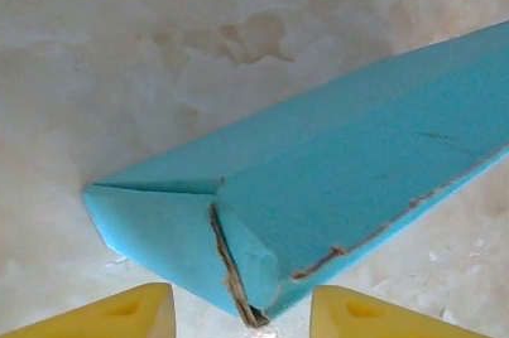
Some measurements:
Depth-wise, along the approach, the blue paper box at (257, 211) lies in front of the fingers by 10 mm.
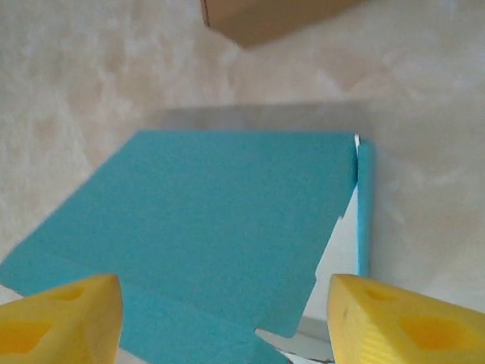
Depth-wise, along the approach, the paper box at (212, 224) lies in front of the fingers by 109 mm.
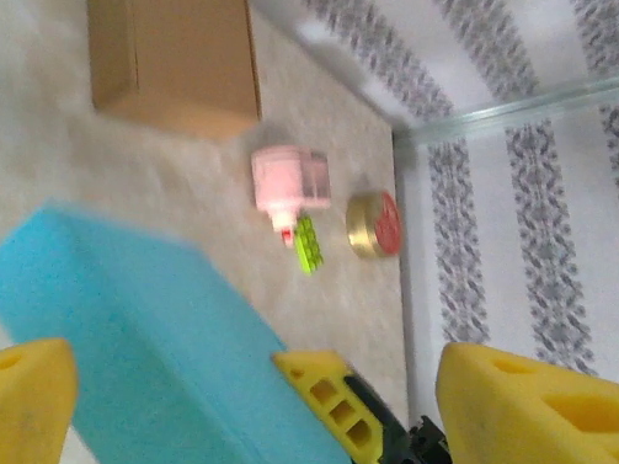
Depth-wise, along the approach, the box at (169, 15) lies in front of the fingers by 340 mm.
